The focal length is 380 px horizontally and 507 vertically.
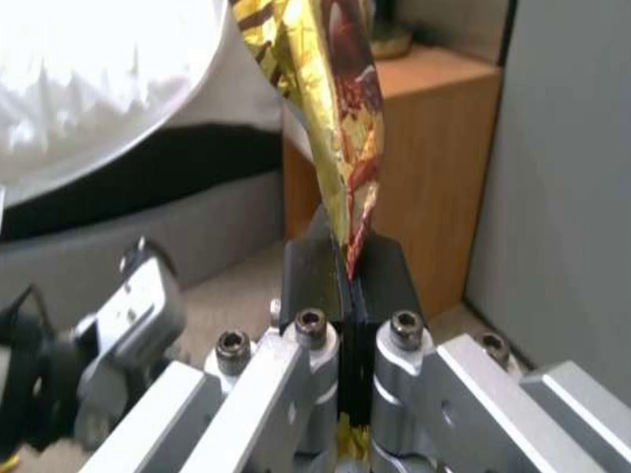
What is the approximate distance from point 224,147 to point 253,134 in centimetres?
8.2

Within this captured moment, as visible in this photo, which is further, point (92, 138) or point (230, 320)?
point (230, 320)

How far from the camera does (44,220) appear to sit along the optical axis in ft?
2.785

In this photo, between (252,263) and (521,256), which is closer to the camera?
(521,256)

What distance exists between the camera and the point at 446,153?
0.768 m

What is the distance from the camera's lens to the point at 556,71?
66.2 centimetres

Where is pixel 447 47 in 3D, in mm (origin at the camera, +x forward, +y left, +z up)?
(864, -297, 320)

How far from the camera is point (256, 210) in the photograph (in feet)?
3.557

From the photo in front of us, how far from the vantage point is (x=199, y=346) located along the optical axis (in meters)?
0.908

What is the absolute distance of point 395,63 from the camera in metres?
0.794

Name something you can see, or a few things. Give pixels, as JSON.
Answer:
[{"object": "wrapper", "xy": [332, 90]}]

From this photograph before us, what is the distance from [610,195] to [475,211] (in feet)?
0.886

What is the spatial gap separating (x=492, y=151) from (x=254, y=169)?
0.591 meters

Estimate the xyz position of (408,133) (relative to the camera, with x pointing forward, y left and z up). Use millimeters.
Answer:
(705, -170, 142)

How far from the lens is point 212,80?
894 millimetres

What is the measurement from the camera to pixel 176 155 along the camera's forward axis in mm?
930

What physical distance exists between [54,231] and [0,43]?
0.313 metres

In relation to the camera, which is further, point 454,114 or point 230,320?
point 230,320
